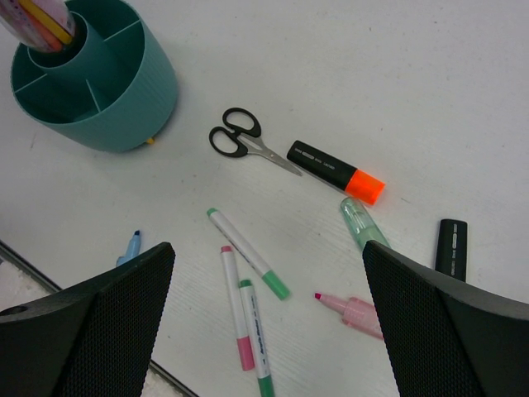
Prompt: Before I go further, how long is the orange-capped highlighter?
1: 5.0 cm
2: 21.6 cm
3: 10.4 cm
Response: 3

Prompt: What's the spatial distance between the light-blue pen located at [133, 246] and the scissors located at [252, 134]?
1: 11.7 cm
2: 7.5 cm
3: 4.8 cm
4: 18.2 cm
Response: 4

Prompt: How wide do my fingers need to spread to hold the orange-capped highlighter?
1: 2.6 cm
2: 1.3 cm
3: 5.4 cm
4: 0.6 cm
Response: 1

